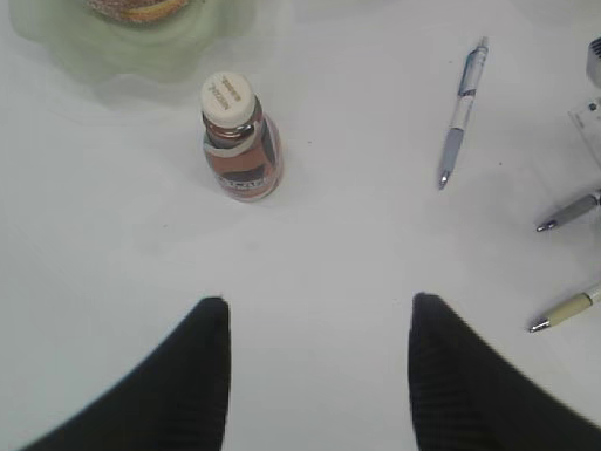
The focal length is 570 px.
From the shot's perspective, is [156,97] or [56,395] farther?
[156,97]

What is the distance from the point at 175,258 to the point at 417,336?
0.394 metres

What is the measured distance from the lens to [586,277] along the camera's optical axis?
0.478 meters

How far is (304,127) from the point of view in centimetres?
50.4

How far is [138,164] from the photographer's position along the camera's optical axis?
1.636 feet

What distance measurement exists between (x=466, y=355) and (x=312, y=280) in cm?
38.7

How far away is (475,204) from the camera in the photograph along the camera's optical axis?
490 mm

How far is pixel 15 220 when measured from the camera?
19.30 inches

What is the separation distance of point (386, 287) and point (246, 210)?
0.437ft

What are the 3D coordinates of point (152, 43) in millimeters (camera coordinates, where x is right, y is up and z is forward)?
(-135, 166, 519)

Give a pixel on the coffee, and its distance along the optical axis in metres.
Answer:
[241,147], 0.377 metres

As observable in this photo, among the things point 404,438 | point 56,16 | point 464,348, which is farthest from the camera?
point 56,16

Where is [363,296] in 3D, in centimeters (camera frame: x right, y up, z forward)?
(5.2, -5.8, 47.6)

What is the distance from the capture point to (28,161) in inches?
19.68

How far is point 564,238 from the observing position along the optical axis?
48.4 centimetres

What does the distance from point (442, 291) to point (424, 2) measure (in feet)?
0.873

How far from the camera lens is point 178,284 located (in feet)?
1.573
